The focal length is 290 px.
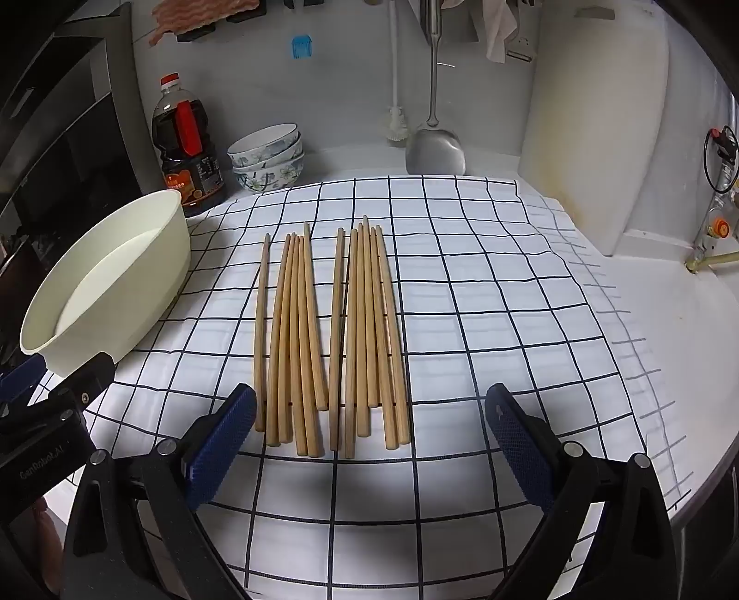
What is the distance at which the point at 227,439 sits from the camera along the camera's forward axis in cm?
8.0

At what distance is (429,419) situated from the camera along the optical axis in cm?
17.0

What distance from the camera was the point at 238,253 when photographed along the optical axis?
30.1 centimetres

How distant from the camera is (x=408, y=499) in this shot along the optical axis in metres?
0.14

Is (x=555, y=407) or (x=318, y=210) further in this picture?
(x=318, y=210)

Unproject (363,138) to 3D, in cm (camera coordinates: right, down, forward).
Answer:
(-1.3, -30.9, 43.0)

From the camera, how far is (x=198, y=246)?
31.8 cm

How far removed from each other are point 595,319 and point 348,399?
237 millimetres

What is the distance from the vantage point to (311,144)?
0.43 metres

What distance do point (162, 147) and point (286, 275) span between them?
340mm

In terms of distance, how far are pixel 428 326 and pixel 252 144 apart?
0.40 metres

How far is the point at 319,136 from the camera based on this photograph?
1.387 feet

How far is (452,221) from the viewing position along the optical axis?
32.6 centimetres

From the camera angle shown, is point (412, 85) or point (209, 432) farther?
point (412, 85)

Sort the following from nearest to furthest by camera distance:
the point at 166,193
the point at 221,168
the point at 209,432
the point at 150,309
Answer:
the point at 209,432
the point at 150,309
the point at 166,193
the point at 221,168

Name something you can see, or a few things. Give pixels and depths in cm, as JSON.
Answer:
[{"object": "table", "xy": [485, 323], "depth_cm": 22.1}, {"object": "checked cloth", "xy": [462, 323], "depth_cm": 22.3}]

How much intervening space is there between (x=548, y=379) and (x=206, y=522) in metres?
0.26

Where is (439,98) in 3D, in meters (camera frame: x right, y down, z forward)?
(0.115, -0.366, 0.368)
